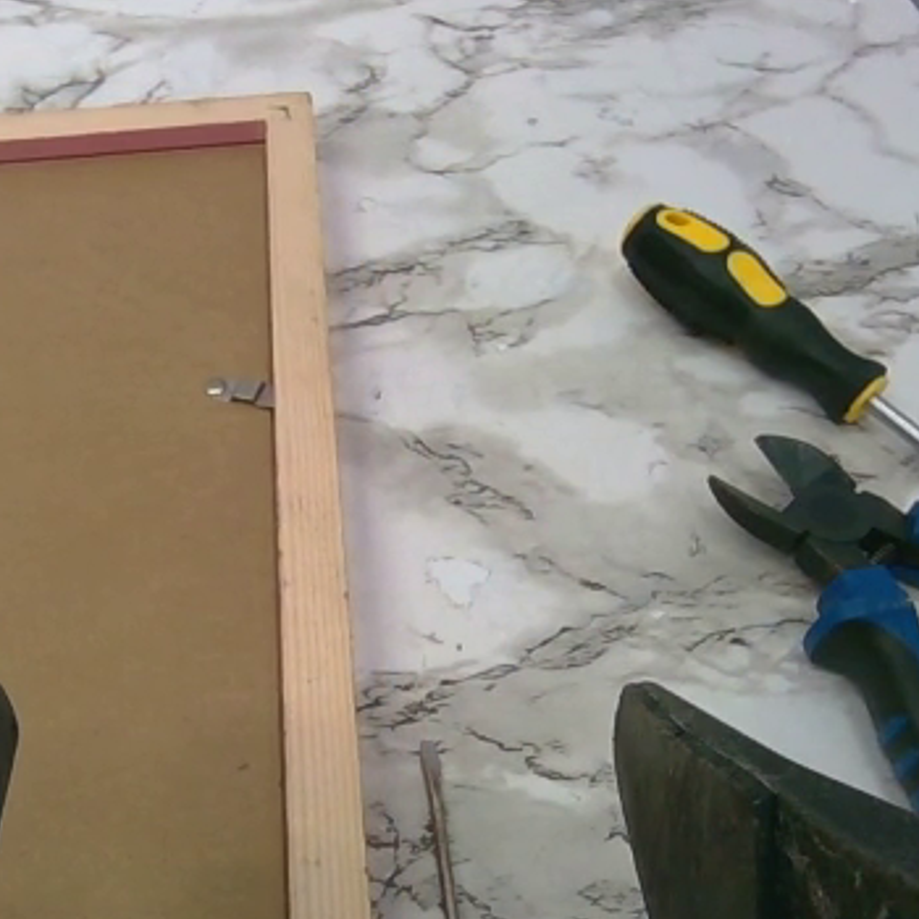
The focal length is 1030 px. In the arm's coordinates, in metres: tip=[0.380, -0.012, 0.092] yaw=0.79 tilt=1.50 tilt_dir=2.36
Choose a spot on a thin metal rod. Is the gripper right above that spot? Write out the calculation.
Thin metal rod: pixel (883, 410)
Going straight down, the gripper lands at: (332, 874)
Gap right in the image ≈ 0.145 m
Gap up in the image ≈ 0.120 m
Image right, in the arm's axes = (cos(yaw), sin(yaw)) = (cos(0.79), sin(0.79)) = (0.704, 0.710)
Image up, in the arm's axes = (-sin(yaw), cos(yaw)) = (-0.710, 0.704)
Move = gap right * image right + gap up * image up = 0.145 * (0.704, 0.710) + 0.120 * (-0.710, 0.704) = (0.017, 0.187) m
Goal = tip + move = (0.380, -0.012) + (0.017, 0.187) = (0.397, 0.175) m
Distance to move = sqrt(0.017^2 + 0.187^2) = 0.188 m
Lined up (within 0.02 m)? 0.188 >= 0.02, so no
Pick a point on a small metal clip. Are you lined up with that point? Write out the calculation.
Small metal clip: pixel (253, 392)
Going straight down, the gripper lands at: (332, 874)
Gap right in the image ≈ -0.021 m
Gap up in the image ≈ 0.132 m
Image right, in the arm's axes = (cos(yaw), sin(yaw)) = (cos(0.79), sin(0.79)) = (0.704, 0.710)
Image up, in the arm's axes = (-sin(yaw), cos(yaw)) = (-0.710, 0.704)
Move = gap right * image right + gap up * image up = -0.021 * (0.704, 0.710) + 0.132 * (-0.710, 0.704) = (-0.109, 0.078) m
Goal = tip + move = (0.380, -0.012) + (-0.109, 0.078) = (0.271, 0.066) m
Distance to move = sqrt((-0.109)^2 + 0.078^2) = 0.134 m
Lined up (within 0.02 m)? 0.134 >= 0.02, so no
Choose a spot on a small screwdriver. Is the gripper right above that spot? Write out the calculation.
Small screwdriver: pixel (702, 274)
Going straight down, the gripper lands at: (332, 874)
Gap right in the image ≈ 0.102 m
Gap up in the image ≈ 0.160 m
Image right, in the arm's axes = (cos(yaw), sin(yaw)) = (cos(0.79), sin(0.79)) = (0.704, 0.710)
Image up, in the arm's axes = (-sin(yaw), cos(yaw)) = (-0.710, 0.704)
Move = gap right * image right + gap up * image up = 0.102 * (0.704, 0.710) + 0.160 * (-0.710, 0.704) = (-0.042, 0.185) m
Goal = tip + move = (0.380, -0.012) + (-0.042, 0.185) = (0.338, 0.173) m
Distance to move = sqrt((-0.042)^2 + 0.185^2) = 0.190 m
Lined up (within 0.02 m)? 0.190 >= 0.02, so no
